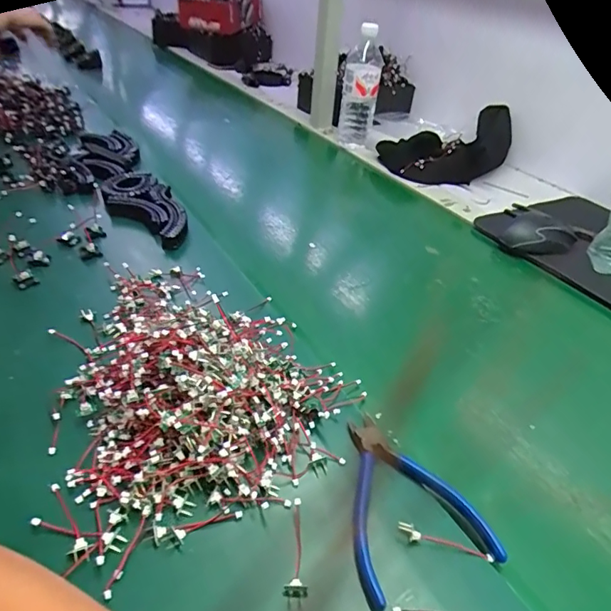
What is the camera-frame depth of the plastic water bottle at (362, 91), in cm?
97.3
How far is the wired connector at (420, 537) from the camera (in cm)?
32.9
